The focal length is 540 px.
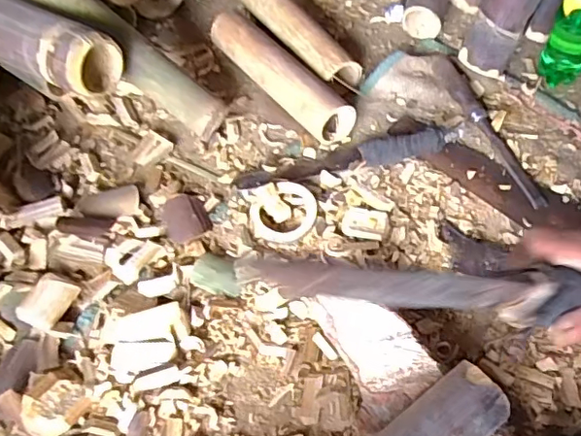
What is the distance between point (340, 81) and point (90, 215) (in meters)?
0.328

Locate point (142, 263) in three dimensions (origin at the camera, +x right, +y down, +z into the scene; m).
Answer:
(-0.149, 0.049, 0.600)

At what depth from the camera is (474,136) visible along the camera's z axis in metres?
0.658

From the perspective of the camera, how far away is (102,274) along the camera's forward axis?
1.981 ft

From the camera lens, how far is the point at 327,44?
2.243ft

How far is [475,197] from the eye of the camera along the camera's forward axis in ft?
1.997

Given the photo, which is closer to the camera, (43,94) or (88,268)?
(88,268)

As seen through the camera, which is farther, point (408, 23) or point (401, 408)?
point (408, 23)

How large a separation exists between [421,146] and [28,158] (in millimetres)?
455

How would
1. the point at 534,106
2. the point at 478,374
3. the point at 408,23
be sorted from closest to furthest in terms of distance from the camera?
the point at 478,374, the point at 534,106, the point at 408,23

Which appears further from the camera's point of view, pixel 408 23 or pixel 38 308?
pixel 408 23

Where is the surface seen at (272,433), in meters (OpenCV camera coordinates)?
(-0.014, 0.201, 0.503)

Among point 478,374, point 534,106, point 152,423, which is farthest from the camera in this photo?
point 534,106

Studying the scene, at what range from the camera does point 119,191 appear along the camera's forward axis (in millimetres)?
650

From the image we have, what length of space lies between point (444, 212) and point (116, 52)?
1.273ft

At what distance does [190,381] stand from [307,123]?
1.038 feet

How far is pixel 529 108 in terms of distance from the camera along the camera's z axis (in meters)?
0.674

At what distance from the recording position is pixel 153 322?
1.798 ft

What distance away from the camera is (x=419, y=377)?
461 mm

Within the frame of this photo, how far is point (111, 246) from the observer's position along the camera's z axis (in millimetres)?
622

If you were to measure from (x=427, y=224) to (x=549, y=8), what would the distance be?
1.144ft

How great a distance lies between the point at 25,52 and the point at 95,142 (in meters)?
0.137

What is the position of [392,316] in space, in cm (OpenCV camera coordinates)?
(9.6, 9.1, 49.1)
